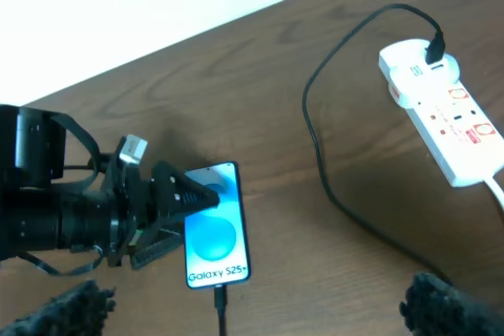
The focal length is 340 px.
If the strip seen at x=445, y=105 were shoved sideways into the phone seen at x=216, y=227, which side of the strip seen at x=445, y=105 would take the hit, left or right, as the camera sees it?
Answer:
left
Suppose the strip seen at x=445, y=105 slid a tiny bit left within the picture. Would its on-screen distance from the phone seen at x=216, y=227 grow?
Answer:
no
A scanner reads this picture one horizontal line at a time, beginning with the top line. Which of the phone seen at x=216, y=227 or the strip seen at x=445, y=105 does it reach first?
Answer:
the strip
